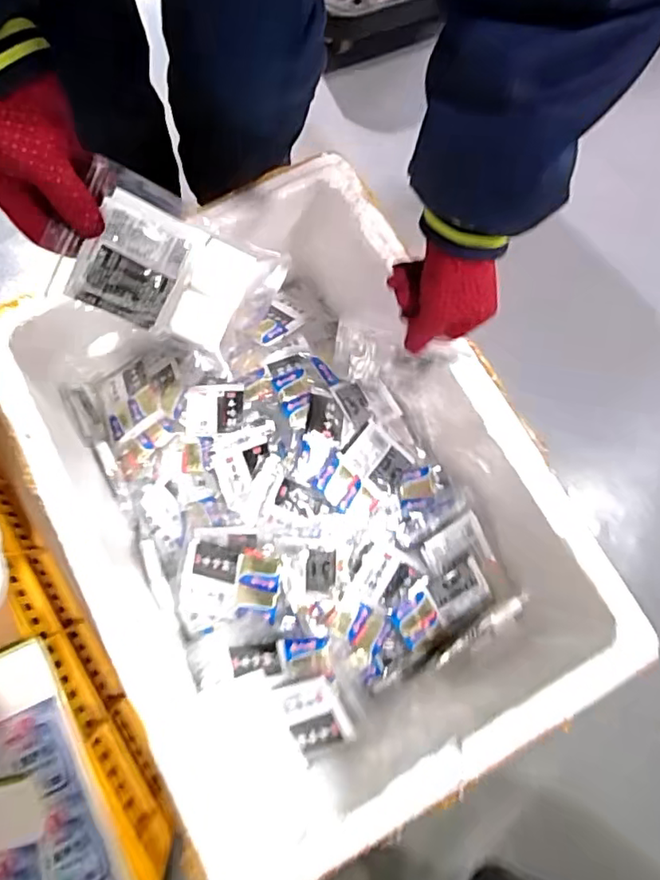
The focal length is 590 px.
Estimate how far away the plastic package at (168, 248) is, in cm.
42.5
